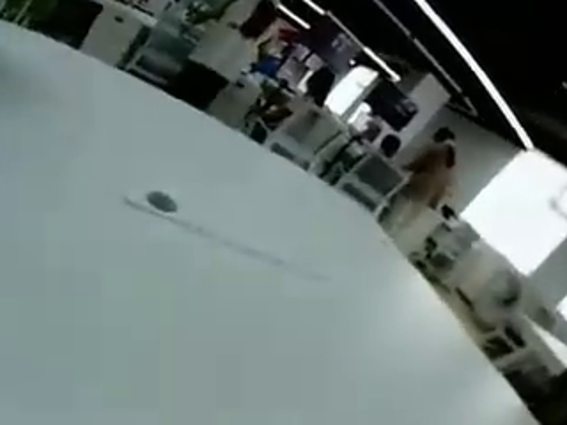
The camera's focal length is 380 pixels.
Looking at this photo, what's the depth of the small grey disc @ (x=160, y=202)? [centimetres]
About 43.1 centimetres.
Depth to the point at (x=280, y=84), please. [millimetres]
That's 3173 millimetres.
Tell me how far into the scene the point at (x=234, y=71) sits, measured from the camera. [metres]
Depth: 2.493 metres.
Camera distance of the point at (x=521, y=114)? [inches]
166.3 inches.
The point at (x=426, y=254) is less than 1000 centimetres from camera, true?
Yes
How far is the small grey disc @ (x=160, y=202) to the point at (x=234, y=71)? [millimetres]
roughly 2290 millimetres
